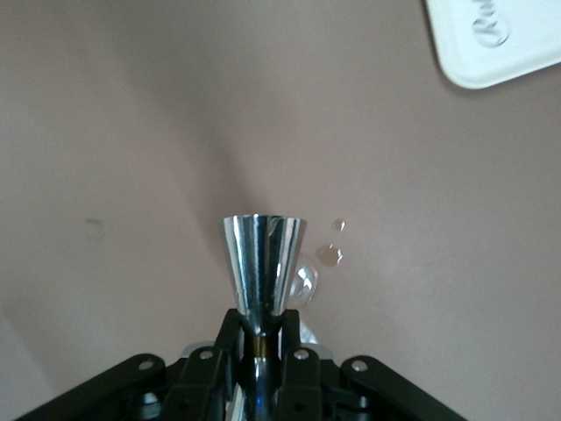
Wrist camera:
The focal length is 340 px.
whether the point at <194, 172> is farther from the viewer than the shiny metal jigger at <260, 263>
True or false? True.
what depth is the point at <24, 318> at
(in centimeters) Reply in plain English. The point at <24, 318> lies at roughly 41.8 centimeters from the camera.
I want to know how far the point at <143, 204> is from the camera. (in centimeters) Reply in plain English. From where the picture was taken, the point at <143, 204> is about 36.3 centimeters away.
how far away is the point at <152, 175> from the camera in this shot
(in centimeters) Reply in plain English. The camera sees the point at <152, 175> at a depth of 35.3 centimeters.
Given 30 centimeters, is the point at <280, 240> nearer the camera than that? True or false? True.
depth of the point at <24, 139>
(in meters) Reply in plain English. In camera coordinates, the point at <24, 139> has a depth of 0.356 meters.
